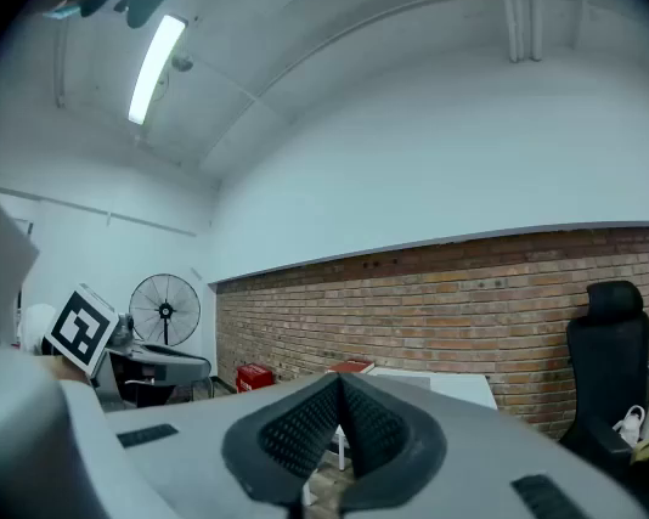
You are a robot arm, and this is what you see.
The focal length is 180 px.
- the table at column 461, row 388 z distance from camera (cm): 51.5
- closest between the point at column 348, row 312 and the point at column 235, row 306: point at column 348, row 312
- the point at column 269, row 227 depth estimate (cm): 156.7
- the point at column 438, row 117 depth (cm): 82.9
